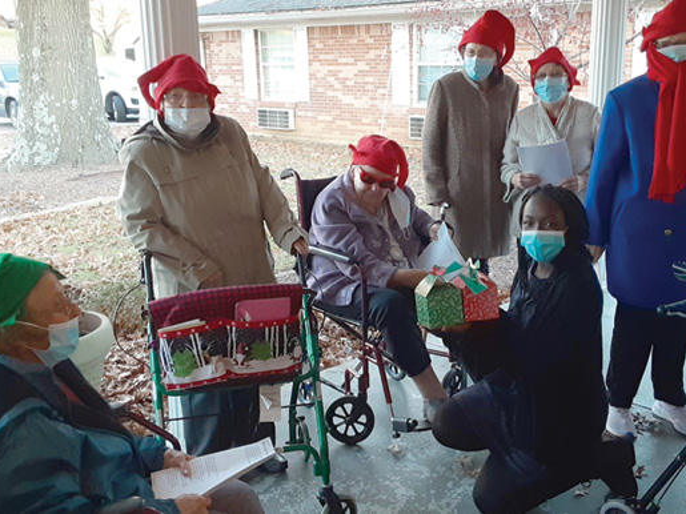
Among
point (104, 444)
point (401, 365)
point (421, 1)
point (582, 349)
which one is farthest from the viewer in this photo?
point (421, 1)

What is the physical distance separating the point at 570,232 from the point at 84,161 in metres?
6.03

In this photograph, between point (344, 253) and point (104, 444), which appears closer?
point (104, 444)

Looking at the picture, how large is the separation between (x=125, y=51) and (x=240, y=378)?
927 cm

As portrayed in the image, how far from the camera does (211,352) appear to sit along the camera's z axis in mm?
2497

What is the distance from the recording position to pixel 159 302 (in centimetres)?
249

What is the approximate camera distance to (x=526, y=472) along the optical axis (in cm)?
251

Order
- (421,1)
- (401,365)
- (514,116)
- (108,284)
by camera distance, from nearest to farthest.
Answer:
(401,365)
(514,116)
(108,284)
(421,1)

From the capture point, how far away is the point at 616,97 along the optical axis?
2.90 metres

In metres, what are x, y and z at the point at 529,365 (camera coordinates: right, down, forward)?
(0.62, 0.36, 2.52)

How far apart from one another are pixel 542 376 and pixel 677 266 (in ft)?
1.81

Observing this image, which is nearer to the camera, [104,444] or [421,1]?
[104,444]

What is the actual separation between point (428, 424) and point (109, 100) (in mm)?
8735

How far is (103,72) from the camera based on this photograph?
33.9 feet

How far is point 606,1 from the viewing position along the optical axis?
4.79 metres

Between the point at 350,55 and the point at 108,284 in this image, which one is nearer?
the point at 108,284

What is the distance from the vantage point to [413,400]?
12.2 ft

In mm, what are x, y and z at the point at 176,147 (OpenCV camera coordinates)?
(-574, -380, 2706)

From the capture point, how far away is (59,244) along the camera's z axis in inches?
250

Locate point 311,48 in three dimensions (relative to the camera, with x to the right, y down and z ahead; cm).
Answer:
(-45, -296, 1097)

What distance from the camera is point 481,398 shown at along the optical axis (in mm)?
2752

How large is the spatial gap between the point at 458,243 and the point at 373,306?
947mm

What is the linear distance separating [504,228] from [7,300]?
268cm
